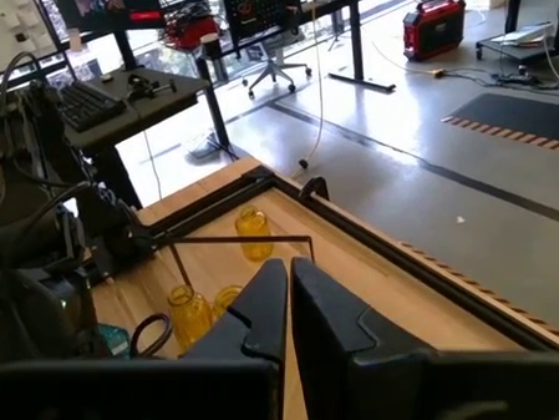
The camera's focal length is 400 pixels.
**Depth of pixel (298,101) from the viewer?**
It's roughly 3500mm from the lens.

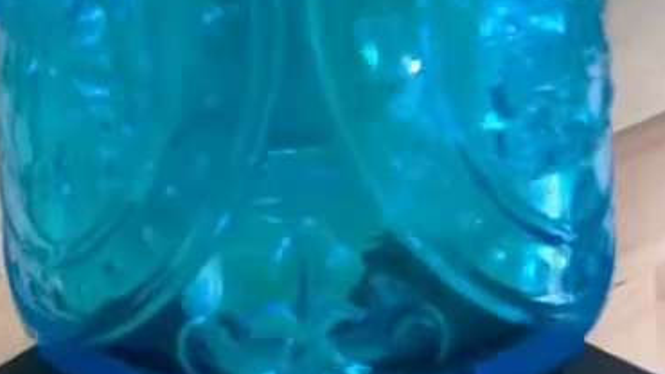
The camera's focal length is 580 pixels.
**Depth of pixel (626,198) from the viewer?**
It's roughly 149mm from the lens.

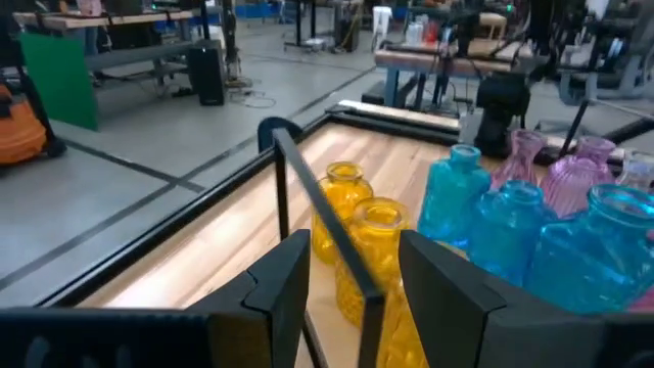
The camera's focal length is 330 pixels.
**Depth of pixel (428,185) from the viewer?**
It's roughly 356mm from the lens.

